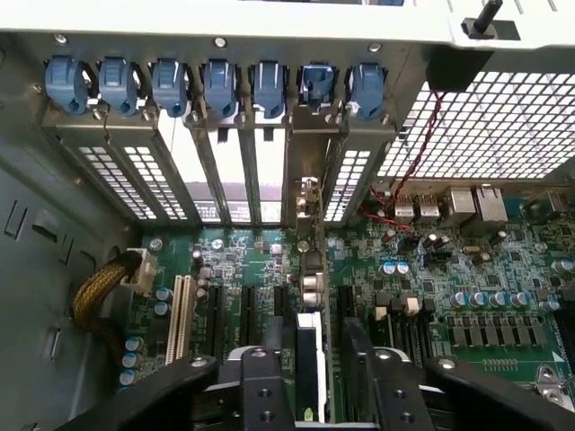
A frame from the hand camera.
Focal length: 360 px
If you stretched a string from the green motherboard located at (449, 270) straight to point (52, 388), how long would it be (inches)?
Roughly 9.3 inches in a straight line.
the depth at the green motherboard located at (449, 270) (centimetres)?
Its depth is about 24.1 centimetres.
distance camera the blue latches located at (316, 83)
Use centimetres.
It's roughly 14.4 centimetres from the lens.
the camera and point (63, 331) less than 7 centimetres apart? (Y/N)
N.
